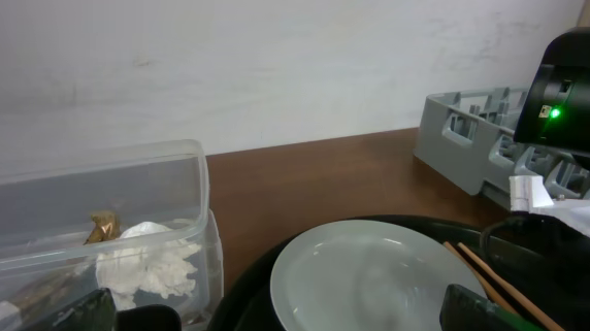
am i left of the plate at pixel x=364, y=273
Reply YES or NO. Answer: YES
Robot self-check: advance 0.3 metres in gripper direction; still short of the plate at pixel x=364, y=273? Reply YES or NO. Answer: NO
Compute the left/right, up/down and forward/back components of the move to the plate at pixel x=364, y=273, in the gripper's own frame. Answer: 0.084 metres to the right, then 0.153 metres down, then 0.192 metres forward
